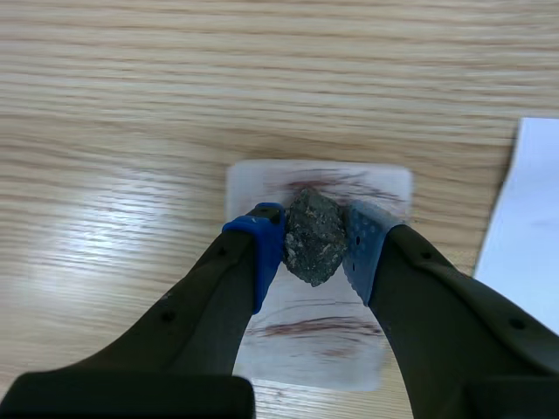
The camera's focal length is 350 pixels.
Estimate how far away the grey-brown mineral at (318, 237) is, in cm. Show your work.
Actual size ≈ 2.3 cm
Edges: (285, 235), (346, 239)
Apparent size = √((346 − 285)² + (239 − 235)²) = 61 px
Distance = focal length × actual size / apparent size = 350 × 2.3 / 61 = 13.2 cm
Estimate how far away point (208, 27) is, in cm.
11.5
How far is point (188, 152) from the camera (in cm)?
13.4
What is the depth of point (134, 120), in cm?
13.2
